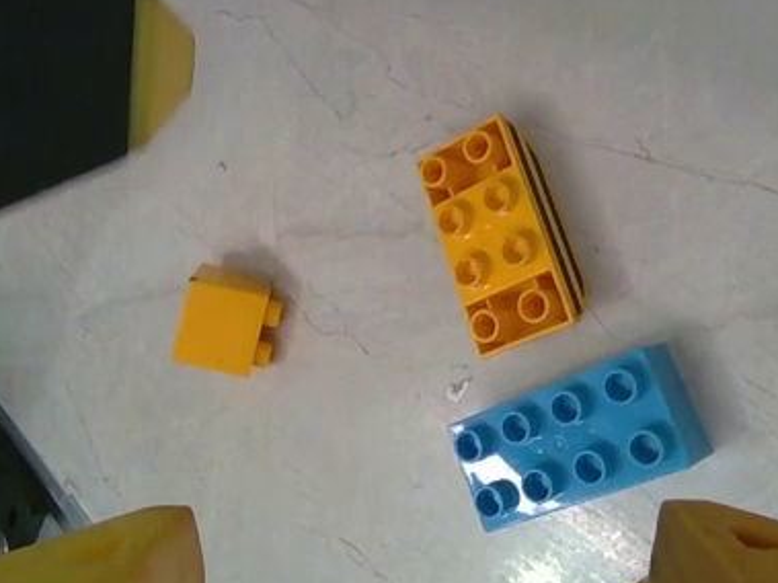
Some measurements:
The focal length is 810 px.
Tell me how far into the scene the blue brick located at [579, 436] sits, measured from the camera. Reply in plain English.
Its depth is about 21.2 centimetres.

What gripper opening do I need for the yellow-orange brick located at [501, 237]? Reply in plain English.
Best guess: 3.3 centimetres.

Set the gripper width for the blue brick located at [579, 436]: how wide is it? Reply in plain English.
3.1 centimetres wide.

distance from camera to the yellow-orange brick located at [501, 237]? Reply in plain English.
The yellow-orange brick located at [501, 237] sits about 22.7 centimetres away.

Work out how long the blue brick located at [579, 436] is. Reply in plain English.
I'd say 6.6 centimetres.

